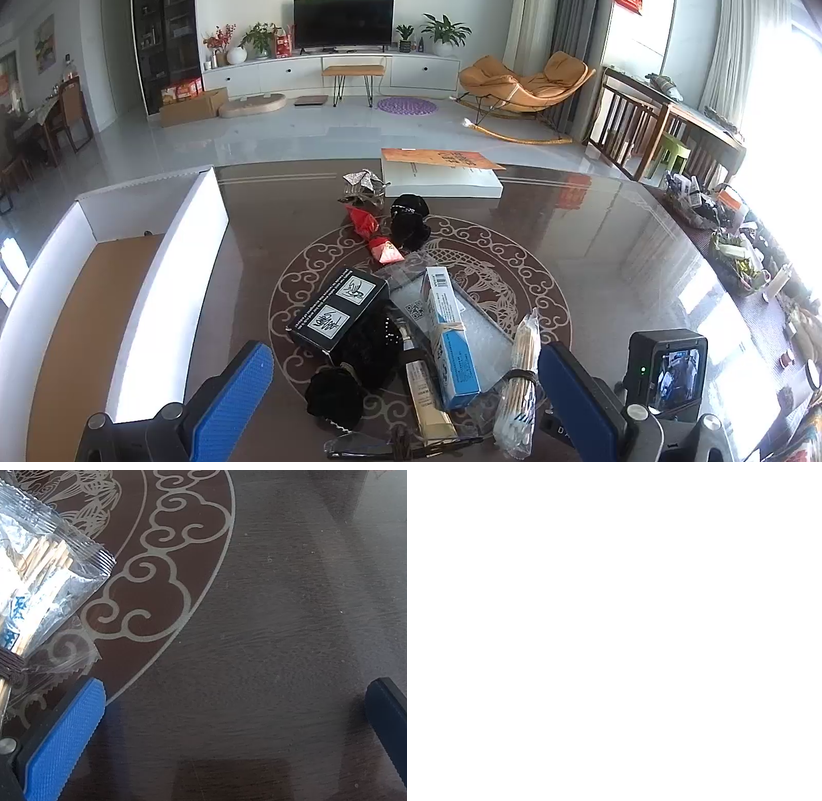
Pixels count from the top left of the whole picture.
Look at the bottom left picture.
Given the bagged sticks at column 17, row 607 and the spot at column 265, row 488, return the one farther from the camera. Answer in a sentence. Of the bagged sticks at column 17, row 607 and the spot at column 265, row 488, the one with the larger depth is the spot at column 265, row 488.
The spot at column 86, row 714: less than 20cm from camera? yes
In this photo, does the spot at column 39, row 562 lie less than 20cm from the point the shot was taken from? yes
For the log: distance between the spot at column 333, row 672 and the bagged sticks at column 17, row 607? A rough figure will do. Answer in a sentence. The spot at column 333, row 672 and the bagged sticks at column 17, row 607 are 13cm apart.
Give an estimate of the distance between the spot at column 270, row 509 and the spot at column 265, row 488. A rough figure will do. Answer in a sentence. The direct distance between the spot at column 270, row 509 and the spot at column 265, row 488 works out to 2cm.
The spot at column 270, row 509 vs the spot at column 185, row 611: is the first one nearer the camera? no
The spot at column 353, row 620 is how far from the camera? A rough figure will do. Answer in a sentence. The camera sees the spot at column 353, row 620 at a depth of 14cm.
